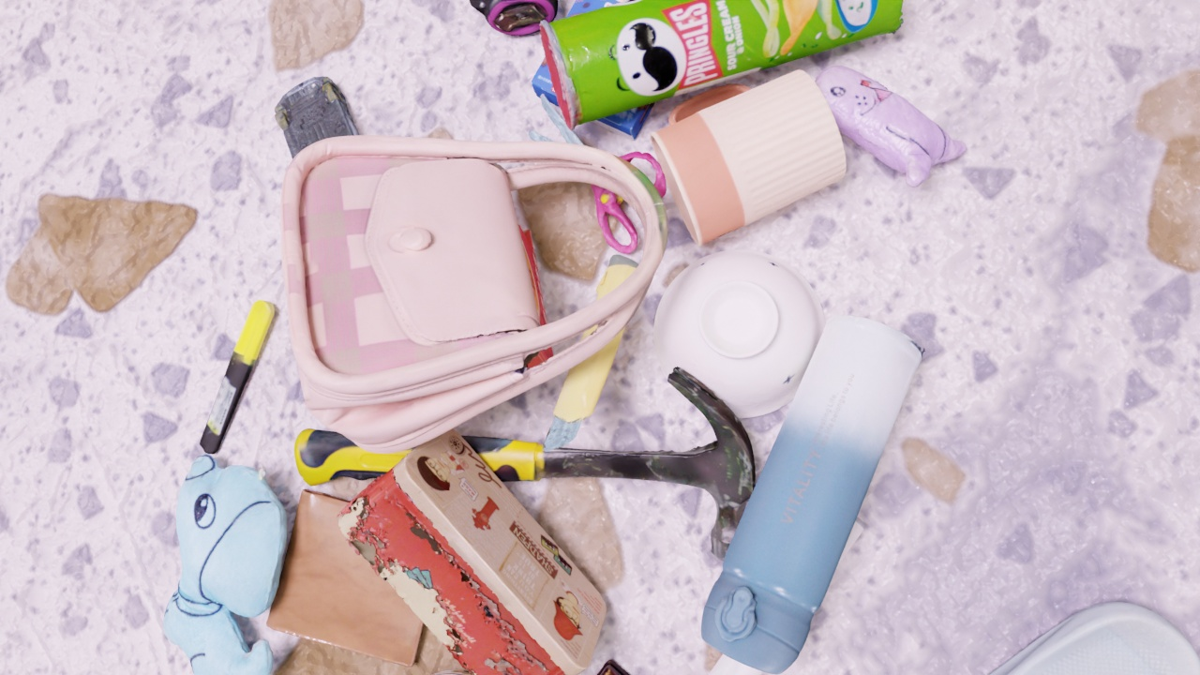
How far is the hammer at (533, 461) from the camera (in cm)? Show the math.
Edges: (295, 438), (742, 516)
True size parallel to the image plane ≈ 31.0 cm
Size in the image = √((742 - 295)² + (516 - 438)²) = 454 px
Focal length ≈ 860 px
Distance = focal length × true size / size in the image = 860 × 31.0 / 454 = 58.7 cm
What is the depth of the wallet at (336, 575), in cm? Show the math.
Edges: (278, 587), (423, 626)
True size parallel to the image plane ≈ 10.7 cm
Size in the image = √((423 - 278)² + (626 - 587)²) = 150 px
Distance = focal length × true size / size in the image = 860 × 10.7 / 150 = 61.3 cm
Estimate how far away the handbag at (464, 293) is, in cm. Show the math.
Edges: (283, 250), (665, 250)
True size parallel to the image plane ≈ 23.7 cm
Size in the image = 665 - 283 = 382 px
Distance = focal length × true size / size in the image = 860 × 23.7 / 382 = 53.4 cm
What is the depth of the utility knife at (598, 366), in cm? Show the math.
Edges: (628, 257), (561, 446)
True size parallel to the image plane ≈ 13.2 cm
Size in the image = √((628 - 561)² + (446 - 257)²) = 201 px
Distance = focal length × true size / size in the image = 860 × 13.2 / 201 = 56.5 cm
